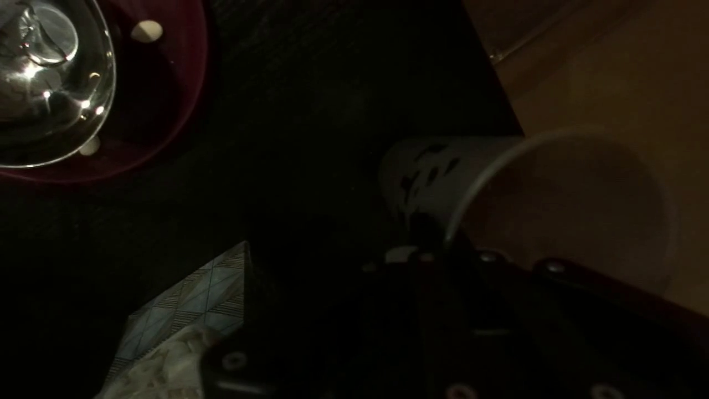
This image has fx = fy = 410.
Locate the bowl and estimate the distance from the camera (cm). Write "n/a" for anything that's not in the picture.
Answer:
<52, 82>, 22.6 cm
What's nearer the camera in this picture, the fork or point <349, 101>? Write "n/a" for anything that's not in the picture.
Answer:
n/a
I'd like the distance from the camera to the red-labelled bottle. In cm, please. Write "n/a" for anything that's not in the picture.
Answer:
n/a
